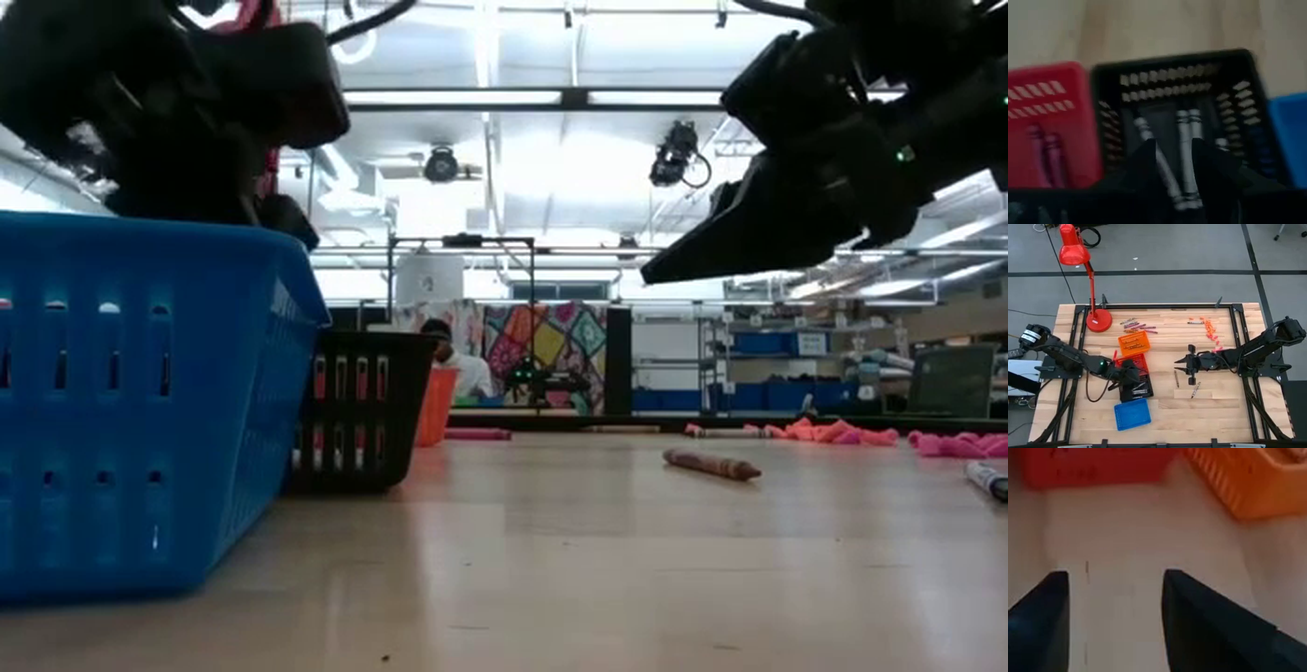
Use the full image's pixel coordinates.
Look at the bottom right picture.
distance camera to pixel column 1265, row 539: 0.298 metres
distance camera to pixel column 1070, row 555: 0.243 metres
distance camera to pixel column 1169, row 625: 0.100 metres
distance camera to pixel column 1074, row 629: 0.217 metres
